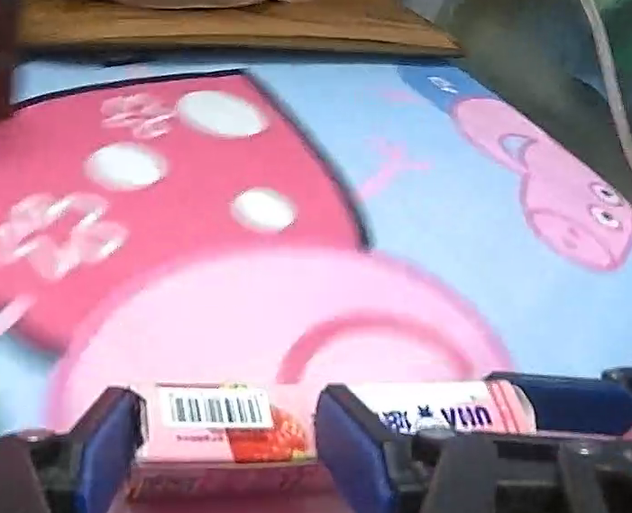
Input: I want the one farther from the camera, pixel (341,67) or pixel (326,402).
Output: pixel (341,67)
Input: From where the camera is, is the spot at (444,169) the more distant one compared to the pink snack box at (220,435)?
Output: yes
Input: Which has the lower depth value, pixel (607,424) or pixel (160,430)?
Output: pixel (160,430)
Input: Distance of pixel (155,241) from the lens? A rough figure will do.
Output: 0.22 meters
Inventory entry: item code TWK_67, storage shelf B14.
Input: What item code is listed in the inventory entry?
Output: TWK_67
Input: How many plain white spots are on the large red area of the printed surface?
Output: There are three white spots.
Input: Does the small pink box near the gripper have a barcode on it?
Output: Yes
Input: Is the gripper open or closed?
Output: Open
